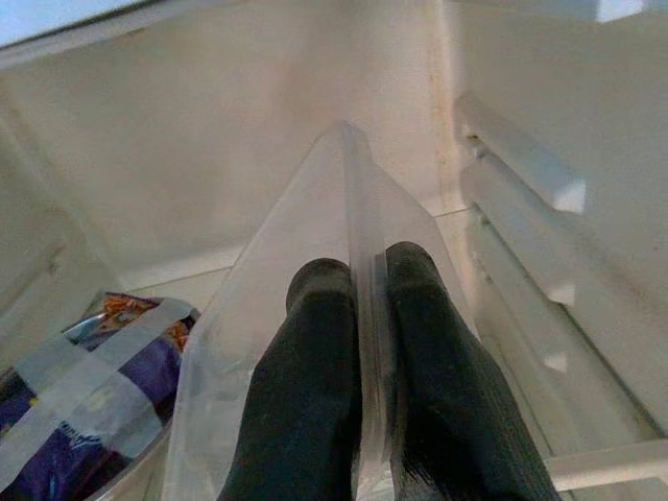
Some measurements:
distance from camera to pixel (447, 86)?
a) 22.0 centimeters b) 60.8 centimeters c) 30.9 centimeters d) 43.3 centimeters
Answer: c) 30.9 centimeters
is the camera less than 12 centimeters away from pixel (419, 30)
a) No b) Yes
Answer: a) No
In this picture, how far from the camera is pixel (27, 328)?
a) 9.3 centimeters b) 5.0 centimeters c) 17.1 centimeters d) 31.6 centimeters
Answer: d) 31.6 centimeters
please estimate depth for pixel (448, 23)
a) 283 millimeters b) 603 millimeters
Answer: a) 283 millimeters
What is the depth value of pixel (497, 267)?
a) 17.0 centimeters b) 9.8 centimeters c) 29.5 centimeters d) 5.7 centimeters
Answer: c) 29.5 centimeters
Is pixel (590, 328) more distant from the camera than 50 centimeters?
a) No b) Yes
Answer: a) No
